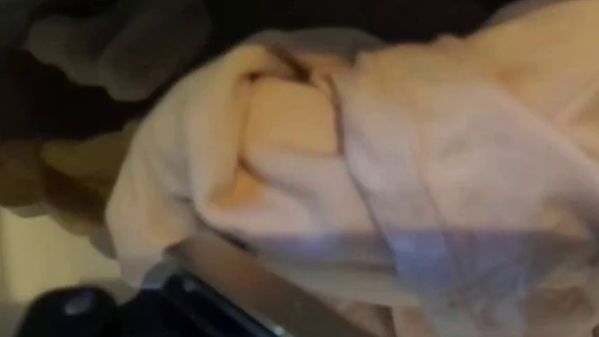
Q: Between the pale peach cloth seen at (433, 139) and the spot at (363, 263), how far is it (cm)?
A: 2.9
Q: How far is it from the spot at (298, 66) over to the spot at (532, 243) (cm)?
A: 5.7
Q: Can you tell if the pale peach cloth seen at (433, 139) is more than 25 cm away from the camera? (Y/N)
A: N
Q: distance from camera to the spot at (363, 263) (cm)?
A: 13.0
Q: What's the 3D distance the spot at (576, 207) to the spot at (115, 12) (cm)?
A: 11.5
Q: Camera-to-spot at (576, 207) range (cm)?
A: 12.1
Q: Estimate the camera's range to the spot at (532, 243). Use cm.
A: 12.5
